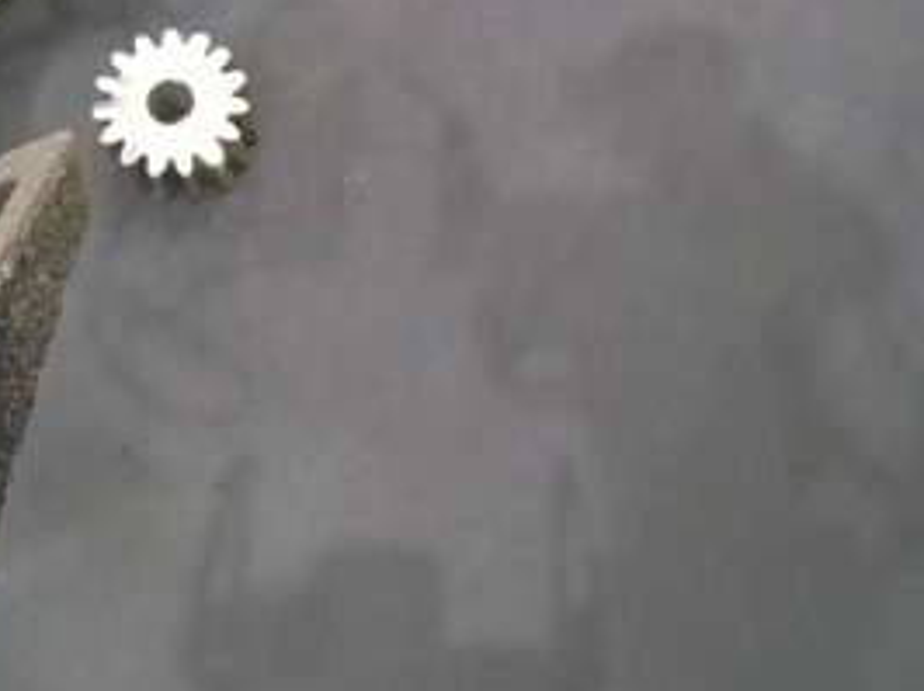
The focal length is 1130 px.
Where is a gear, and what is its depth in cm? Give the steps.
Pixel: (171, 116)
Opposite edges: (160, 42), (186, 189)
Size in pixels = sqrt((186 - 160)**2 + (189 - 42)**2) = 149 px
True size ~ 5.1 cm
Distance = focal length * true size / size in pixels = 1130 * 5.1 / 149 = 38.7 cm
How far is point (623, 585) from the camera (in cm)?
36.1
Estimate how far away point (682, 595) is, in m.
0.361
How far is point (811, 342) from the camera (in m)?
0.382
